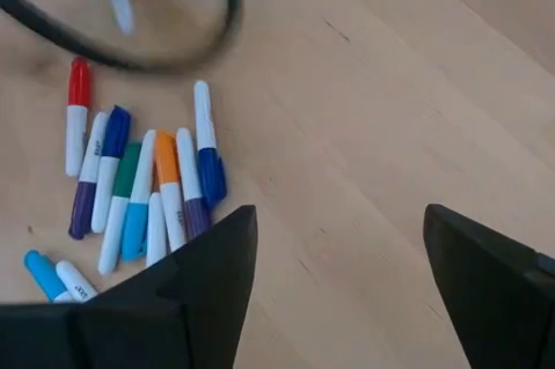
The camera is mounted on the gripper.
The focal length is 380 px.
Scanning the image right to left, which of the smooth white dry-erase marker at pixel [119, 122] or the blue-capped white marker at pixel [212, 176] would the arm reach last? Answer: The smooth white dry-erase marker.
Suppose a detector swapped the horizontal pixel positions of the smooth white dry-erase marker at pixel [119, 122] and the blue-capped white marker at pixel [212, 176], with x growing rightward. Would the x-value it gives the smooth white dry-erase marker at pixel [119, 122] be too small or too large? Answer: Too large.
